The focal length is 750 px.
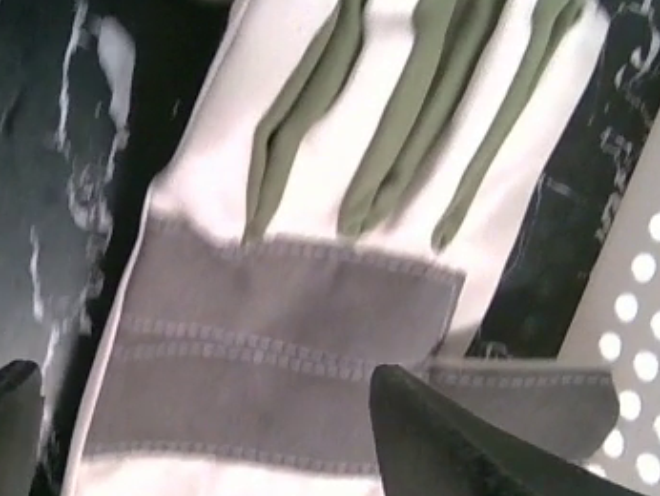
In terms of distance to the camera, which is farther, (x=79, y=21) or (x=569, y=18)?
(x=569, y=18)

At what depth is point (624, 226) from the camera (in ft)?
0.94

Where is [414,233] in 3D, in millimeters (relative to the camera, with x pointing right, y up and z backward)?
(25, 4, -241)

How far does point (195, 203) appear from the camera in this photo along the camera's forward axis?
7.47 inches

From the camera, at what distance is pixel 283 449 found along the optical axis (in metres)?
0.24

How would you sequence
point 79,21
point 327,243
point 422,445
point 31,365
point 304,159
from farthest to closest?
point 327,243
point 304,159
point 79,21
point 31,365
point 422,445

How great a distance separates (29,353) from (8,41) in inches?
3.34

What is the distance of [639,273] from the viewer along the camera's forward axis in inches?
10.89

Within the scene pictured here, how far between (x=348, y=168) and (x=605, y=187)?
0.12 meters

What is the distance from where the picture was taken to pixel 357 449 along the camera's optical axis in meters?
0.25

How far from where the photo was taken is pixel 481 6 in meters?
0.21

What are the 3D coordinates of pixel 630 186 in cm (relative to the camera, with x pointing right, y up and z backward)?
(10.5, 2.2, -28.7)

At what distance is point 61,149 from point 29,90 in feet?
0.06

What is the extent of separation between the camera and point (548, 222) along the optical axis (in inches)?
10.98

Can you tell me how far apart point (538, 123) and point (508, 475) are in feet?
0.56

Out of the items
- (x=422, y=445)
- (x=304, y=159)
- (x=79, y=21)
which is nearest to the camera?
(x=422, y=445)

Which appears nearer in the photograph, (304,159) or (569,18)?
(304,159)

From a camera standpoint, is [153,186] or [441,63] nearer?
[153,186]

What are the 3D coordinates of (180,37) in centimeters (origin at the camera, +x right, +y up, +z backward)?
(-3.9, 5.5, -19.3)

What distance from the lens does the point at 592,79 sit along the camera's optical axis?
0.874 feet

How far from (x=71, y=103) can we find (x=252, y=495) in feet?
0.45

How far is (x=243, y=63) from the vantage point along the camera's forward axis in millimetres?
173

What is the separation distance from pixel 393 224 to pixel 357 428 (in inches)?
2.70
